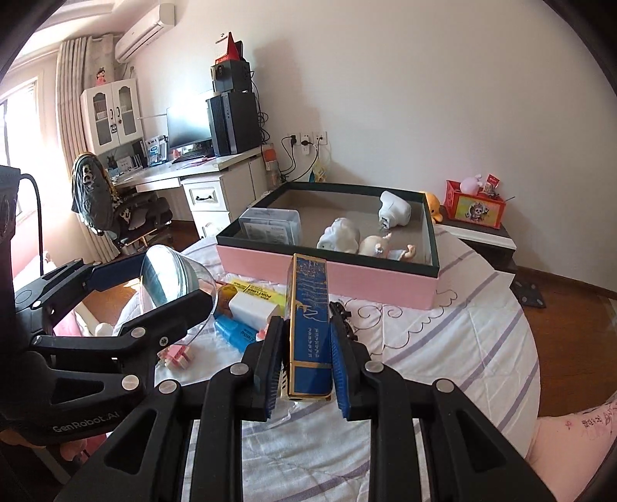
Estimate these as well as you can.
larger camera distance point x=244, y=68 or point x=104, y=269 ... point x=244, y=68
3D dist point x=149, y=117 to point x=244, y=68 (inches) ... 47.7
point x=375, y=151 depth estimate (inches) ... 47.4
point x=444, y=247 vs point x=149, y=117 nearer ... point x=444, y=247
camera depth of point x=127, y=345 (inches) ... 2.9
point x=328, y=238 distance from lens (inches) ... 11.6
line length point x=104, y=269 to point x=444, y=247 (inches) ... 16.5
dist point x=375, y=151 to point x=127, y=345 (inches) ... 55.3
